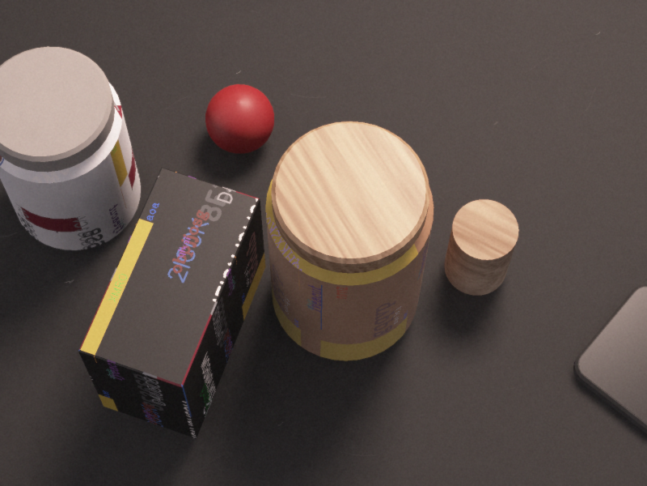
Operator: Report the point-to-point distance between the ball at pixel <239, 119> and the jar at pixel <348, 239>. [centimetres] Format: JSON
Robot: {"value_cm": 16.2}
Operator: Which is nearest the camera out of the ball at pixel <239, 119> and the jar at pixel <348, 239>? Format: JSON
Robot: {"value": "jar"}
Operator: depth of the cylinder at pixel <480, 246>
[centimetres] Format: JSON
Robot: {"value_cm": 73.9}
